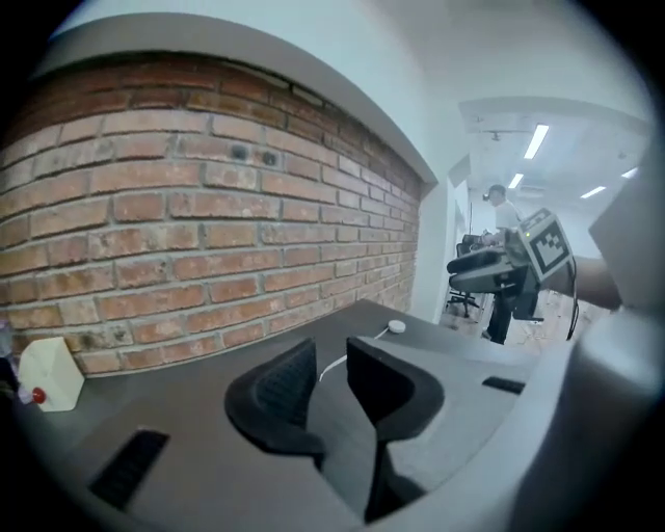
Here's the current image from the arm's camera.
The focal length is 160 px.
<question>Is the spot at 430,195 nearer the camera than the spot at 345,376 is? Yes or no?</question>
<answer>no</answer>
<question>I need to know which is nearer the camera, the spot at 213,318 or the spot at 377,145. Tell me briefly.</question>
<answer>Looks like the spot at 213,318.</answer>
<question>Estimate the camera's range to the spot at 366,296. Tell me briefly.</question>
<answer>It's about 67.5 cm away.</answer>
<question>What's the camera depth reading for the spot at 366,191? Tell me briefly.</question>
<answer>57.5 cm, roughly.</answer>
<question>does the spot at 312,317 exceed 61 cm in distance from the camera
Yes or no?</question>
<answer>no</answer>
